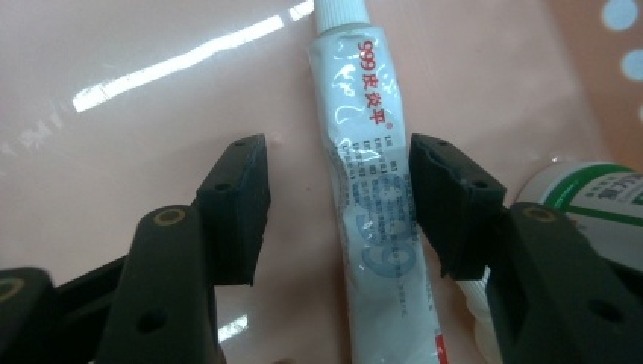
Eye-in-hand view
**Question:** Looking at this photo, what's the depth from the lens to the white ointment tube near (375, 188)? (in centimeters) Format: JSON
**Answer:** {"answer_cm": 9.2}

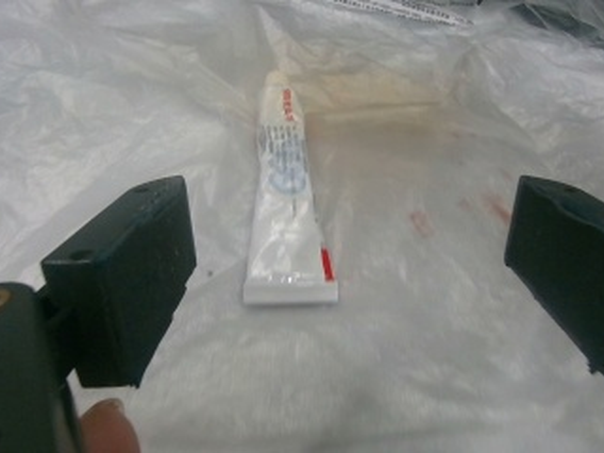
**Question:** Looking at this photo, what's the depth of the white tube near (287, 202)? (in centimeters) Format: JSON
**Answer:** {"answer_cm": 17.0}

